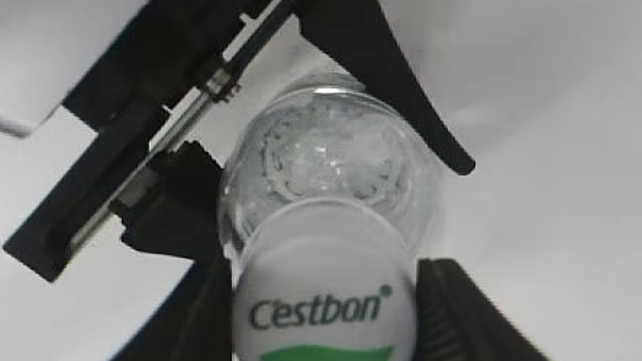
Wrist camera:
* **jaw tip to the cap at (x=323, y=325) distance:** 9 millimeters
